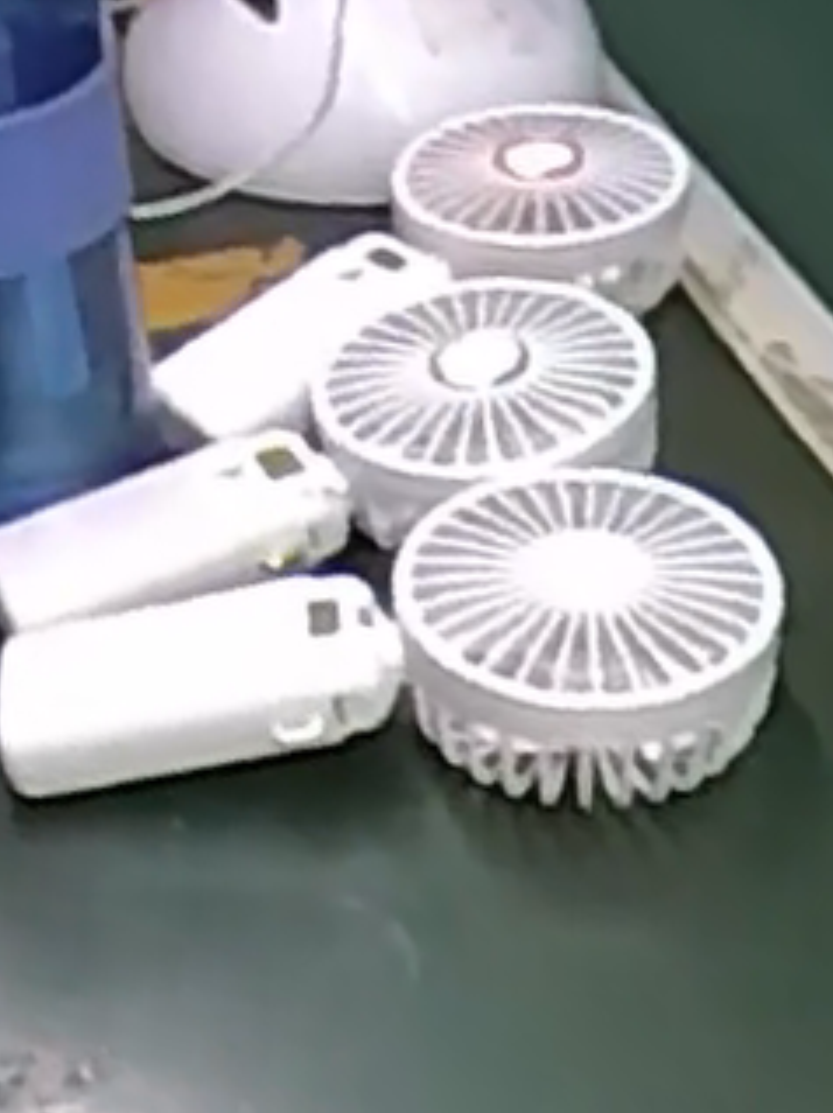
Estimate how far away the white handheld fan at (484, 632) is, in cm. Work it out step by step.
Edges: (1, 647), (780, 647)
Real size ≈ 18.9 cm
Size in the image = 780 − 1 = 779 px
Focal length ≈ 2330 px
Distance = focal length × real size / size in the image = 2330 × 18.9 / 779 = 56.5 cm
